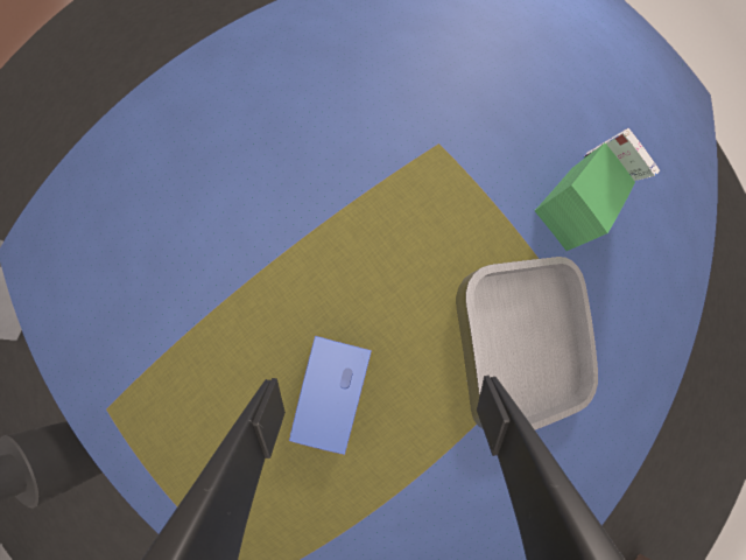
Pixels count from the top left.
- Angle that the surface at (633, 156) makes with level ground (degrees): 62
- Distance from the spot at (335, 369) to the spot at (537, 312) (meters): 0.185
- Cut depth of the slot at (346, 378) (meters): 0.005
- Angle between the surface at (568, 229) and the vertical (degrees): 0
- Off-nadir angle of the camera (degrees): 13
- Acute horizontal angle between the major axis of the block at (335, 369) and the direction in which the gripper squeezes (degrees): 75
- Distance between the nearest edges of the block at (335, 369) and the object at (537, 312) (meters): 0.077
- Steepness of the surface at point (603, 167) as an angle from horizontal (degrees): 0
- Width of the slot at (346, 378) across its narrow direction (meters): 0.007
